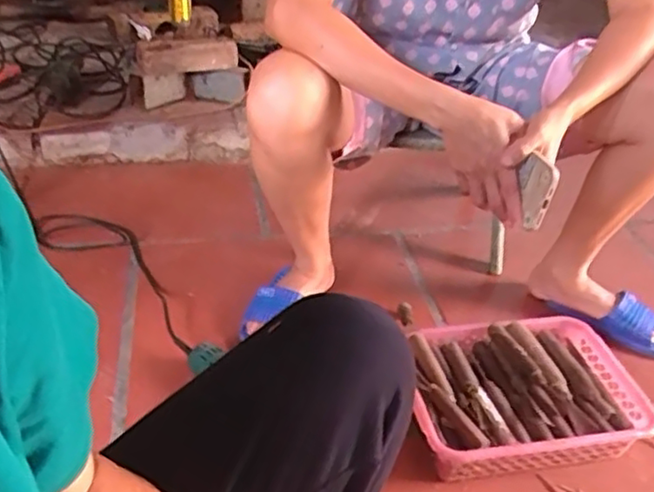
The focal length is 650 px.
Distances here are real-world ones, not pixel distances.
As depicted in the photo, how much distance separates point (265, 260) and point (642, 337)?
2.141ft

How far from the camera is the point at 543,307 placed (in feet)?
3.786

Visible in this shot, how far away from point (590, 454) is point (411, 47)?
62.3cm

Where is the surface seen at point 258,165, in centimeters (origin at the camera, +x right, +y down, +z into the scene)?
(-8.5, -10.0, 82.1)

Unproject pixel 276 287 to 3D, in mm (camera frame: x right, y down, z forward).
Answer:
(-79, 67, 1037)

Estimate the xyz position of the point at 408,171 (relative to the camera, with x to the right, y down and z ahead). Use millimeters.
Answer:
(192, -176, 1545)

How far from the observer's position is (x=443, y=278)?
124.3 centimetres

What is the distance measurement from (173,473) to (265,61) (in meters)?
0.515

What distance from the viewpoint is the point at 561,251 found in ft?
3.547

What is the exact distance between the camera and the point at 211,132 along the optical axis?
1.506 metres

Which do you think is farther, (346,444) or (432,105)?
(432,105)

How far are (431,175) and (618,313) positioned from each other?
568mm

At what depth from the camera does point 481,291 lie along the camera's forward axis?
1213 mm

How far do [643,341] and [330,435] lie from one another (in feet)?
2.745

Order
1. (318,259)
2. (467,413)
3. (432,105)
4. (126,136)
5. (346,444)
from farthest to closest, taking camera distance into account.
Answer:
(126,136) > (318,259) > (467,413) > (432,105) > (346,444)

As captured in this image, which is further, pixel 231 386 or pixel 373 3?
pixel 373 3

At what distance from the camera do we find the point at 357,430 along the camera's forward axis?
400 mm

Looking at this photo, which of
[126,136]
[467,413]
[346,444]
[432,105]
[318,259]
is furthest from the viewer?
[126,136]

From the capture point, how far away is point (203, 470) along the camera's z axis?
0.410 meters

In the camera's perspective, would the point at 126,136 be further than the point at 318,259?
Yes

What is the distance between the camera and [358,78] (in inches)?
30.53

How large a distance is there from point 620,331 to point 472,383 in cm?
34.9

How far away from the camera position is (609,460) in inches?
34.10
